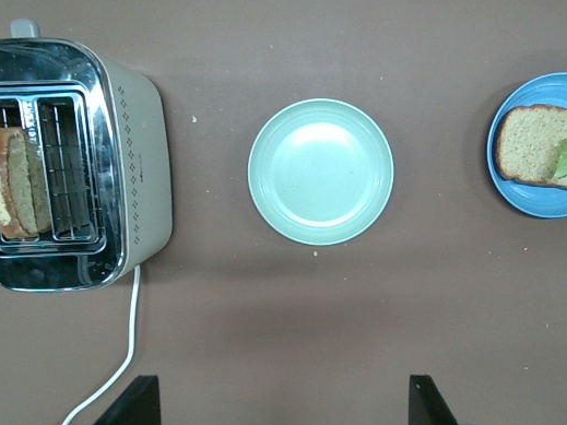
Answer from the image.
Query: The spot at x=559, y=377 is how far from the spot at x=495, y=406, in mm?
Result: 111
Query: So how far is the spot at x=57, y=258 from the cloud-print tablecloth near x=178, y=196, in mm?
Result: not in frame
Query: I want to know how far the blue plate near x=555, y=204 is from the camera. Give it in mm.
Result: 576
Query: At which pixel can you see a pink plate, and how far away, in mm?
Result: not in view
